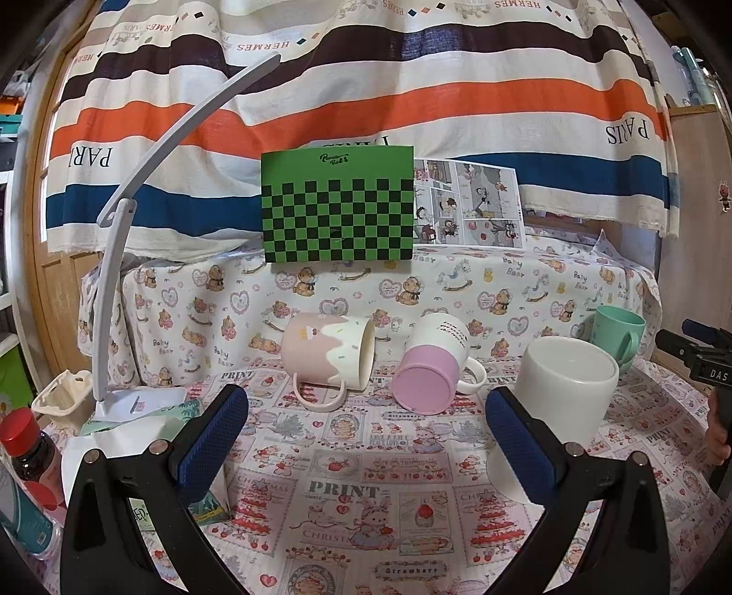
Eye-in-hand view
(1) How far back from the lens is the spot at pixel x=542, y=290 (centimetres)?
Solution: Estimated at 34.9 centimetres.
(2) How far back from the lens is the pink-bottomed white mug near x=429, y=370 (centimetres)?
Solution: Estimated at 24.7 centimetres.
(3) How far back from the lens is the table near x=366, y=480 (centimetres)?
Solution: Estimated at 19.0 centimetres.
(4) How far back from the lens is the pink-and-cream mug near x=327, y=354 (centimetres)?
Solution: Estimated at 28.2 centimetres.
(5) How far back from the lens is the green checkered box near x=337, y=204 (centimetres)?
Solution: Estimated at 29.4 centimetres.
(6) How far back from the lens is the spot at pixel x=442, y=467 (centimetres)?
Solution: Estimated at 19.9 centimetres.
